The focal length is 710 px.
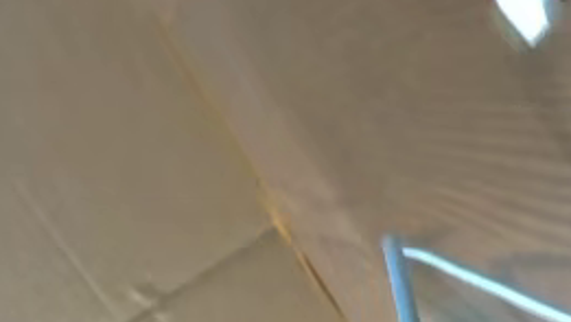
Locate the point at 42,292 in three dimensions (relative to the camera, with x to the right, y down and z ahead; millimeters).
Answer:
(-261, 147, 837)

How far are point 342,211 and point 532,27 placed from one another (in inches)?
13.84

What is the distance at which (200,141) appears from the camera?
0.860 metres

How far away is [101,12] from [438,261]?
591mm

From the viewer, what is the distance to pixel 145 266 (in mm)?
855

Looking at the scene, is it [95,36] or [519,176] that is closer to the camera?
[519,176]

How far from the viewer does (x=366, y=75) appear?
0.298 m

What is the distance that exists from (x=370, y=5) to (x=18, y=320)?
0.701 meters

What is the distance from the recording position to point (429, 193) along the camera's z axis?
30.6 cm

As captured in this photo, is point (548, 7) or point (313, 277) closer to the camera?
point (548, 7)

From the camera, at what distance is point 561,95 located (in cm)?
17.0

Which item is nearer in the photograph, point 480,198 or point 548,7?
point 548,7

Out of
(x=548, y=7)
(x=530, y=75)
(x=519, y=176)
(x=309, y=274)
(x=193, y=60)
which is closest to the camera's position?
(x=548, y=7)

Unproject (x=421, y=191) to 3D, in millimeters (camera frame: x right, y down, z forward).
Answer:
(62, 14, 318)

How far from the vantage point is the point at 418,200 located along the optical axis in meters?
0.330

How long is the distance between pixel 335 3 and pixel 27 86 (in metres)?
0.613

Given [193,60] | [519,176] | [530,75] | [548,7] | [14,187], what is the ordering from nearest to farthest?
[548,7]
[530,75]
[519,176]
[193,60]
[14,187]

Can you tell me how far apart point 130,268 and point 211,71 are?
278 mm

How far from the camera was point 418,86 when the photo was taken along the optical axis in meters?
0.253

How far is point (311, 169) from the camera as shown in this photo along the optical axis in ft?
1.729

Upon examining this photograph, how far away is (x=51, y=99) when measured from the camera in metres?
0.830

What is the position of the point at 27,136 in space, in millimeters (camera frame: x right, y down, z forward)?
(-268, -23, 827)

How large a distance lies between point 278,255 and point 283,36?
0.533 meters
